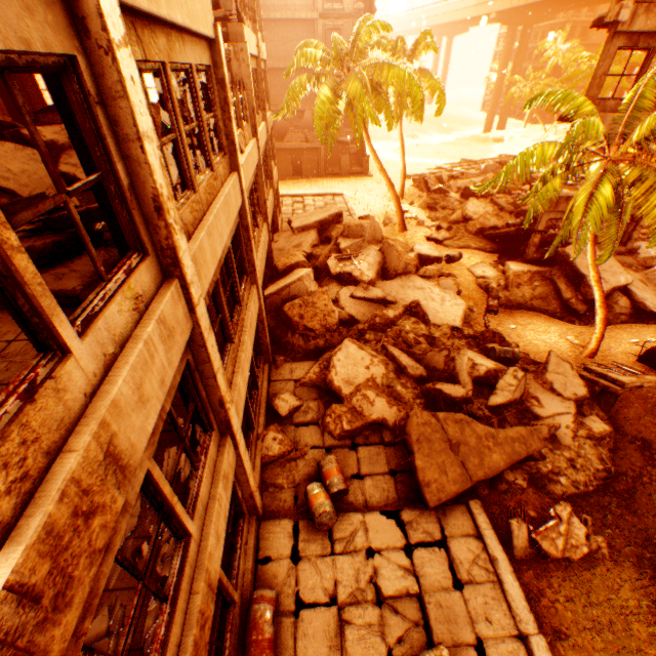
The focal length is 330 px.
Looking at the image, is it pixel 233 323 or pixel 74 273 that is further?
pixel 233 323

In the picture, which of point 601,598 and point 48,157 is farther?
point 601,598

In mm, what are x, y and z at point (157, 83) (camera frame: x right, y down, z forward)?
(-2169, -3106, 4168)

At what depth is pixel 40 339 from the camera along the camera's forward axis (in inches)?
79.7

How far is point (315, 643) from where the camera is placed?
6.04m

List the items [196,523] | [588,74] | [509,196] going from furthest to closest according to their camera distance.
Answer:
[588,74]
[509,196]
[196,523]

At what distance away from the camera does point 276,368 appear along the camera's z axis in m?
11.4

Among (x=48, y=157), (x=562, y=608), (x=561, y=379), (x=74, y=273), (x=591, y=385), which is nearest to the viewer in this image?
(x=48, y=157)

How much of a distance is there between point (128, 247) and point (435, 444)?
25.3ft

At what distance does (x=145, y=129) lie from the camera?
9.70ft

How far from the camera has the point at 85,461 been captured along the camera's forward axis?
2055 millimetres

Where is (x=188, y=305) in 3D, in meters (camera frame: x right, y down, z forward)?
(-1.69, -0.27, 3.96)

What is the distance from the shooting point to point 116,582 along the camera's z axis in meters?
4.02

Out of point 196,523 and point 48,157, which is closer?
point 48,157

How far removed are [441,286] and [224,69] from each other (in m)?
12.2

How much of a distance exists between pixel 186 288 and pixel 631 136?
36.3 ft

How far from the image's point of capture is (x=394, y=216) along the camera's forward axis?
23609 millimetres

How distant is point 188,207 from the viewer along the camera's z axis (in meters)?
4.54

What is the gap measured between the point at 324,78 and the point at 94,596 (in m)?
23.1

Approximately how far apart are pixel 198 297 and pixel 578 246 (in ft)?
31.9

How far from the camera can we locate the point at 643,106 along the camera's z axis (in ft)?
29.7

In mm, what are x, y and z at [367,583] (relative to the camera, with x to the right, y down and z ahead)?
(808, 5235, 6715)

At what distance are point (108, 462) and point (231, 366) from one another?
4211 mm
